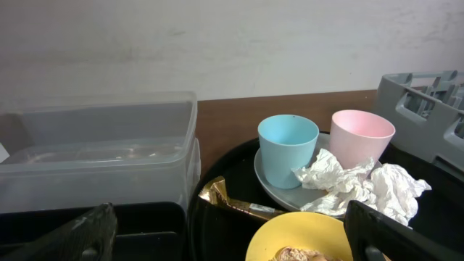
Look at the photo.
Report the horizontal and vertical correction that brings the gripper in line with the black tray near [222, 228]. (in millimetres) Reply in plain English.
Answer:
Move 11 mm left and 158 mm down to align with the black tray near [222, 228].
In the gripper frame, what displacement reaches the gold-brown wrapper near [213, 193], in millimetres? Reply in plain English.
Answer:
In the end effector's own frame, reaching the gold-brown wrapper near [213, 193] takes a move of 24 mm left, 132 mm down and 166 mm forward.
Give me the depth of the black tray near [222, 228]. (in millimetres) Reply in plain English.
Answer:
It's 284 mm away.
